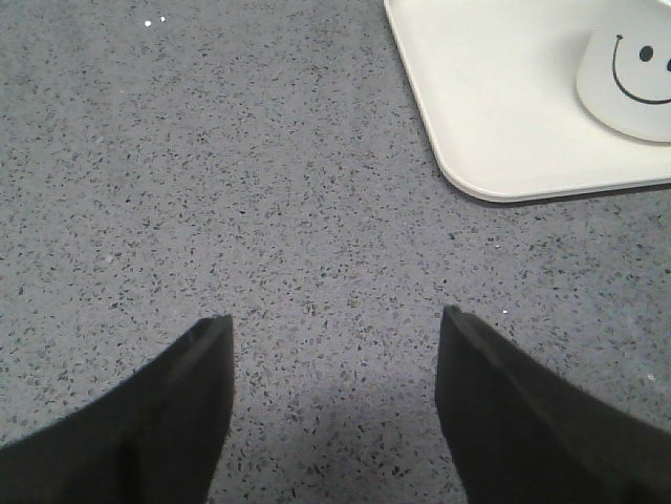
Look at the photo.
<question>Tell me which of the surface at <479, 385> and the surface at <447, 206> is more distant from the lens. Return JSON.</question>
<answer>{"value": "surface at <447, 206>"}</answer>
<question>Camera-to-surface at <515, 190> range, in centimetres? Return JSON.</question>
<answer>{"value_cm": 28.4}</answer>
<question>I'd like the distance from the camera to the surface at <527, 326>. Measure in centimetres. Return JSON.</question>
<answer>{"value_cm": 24.8}</answer>
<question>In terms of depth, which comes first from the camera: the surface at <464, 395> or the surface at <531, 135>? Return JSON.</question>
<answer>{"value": "surface at <464, 395>"}</answer>
